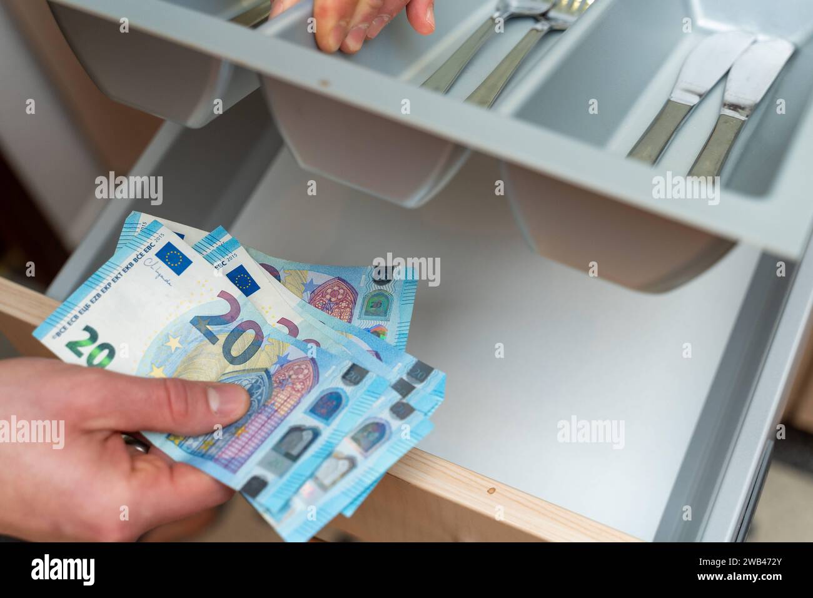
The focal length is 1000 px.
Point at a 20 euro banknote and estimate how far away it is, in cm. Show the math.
Pixel: (210, 346)
Opposite edges: (85, 282), (349, 429)
Apparent size = √((349 - 85)² + (429 - 282)²) = 302 px
Actual size ≈ 14.7 cm
Distance = focal length × actual size / apparent size = 1000 × 14.7 / 302 = 48.7 cm
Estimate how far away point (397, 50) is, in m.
0.551
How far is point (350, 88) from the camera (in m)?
0.394
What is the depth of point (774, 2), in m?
0.572
